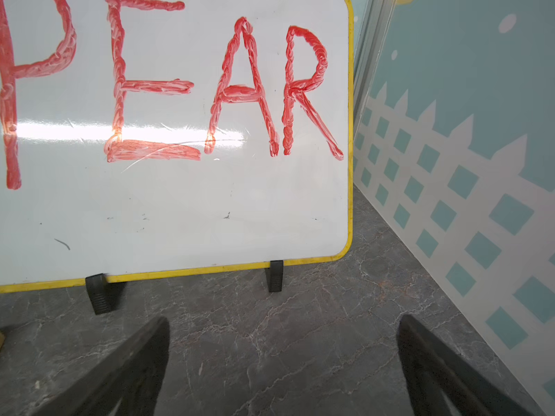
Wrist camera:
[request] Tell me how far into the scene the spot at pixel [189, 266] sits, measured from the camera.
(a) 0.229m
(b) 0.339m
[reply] a
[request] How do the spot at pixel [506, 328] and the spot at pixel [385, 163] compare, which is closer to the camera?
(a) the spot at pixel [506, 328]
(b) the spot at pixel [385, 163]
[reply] a
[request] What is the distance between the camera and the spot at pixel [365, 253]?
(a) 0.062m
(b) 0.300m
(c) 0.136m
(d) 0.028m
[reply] b
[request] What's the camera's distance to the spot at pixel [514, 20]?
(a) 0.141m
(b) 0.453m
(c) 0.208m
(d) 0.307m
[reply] c
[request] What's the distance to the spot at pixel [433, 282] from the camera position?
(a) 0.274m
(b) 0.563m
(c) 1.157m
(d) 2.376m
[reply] a
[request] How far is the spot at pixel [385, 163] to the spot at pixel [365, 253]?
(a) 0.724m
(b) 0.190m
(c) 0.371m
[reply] b
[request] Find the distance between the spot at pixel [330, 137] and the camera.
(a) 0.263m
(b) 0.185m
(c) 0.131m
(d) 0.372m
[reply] a
